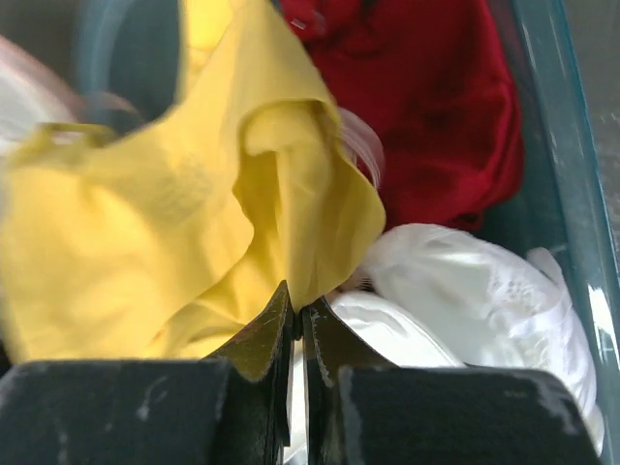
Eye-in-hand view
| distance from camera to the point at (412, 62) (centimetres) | 18.2 |
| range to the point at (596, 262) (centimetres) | 13.4 |
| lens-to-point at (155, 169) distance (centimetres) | 17.5 |
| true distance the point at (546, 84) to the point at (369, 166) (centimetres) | 6.7 |
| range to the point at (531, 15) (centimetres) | 12.8 |
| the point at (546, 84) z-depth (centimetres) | 13.1 |
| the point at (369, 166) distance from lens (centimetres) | 14.4 |
